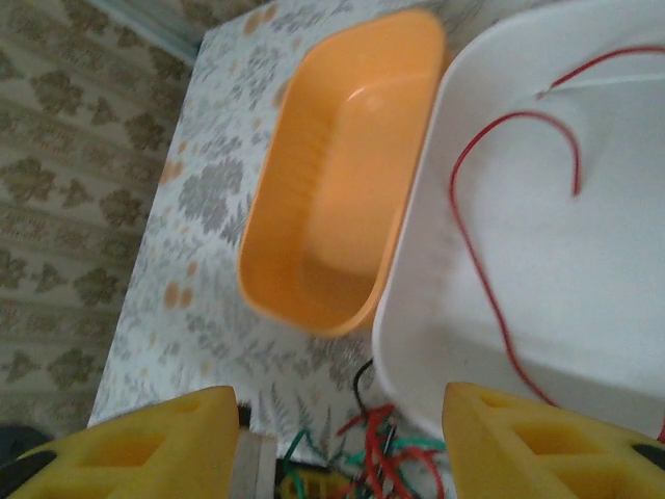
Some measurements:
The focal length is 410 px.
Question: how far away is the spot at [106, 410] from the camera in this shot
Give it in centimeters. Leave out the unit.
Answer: 60

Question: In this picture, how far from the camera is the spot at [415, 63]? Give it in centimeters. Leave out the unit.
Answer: 33

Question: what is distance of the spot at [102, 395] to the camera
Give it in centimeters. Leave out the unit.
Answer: 62

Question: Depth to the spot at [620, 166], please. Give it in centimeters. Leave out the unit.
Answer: 24

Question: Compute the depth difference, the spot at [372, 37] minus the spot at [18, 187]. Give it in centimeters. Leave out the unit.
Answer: -27

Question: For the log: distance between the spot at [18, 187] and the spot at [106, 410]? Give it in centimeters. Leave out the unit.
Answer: 35

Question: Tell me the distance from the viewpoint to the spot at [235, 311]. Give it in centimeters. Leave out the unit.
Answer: 45

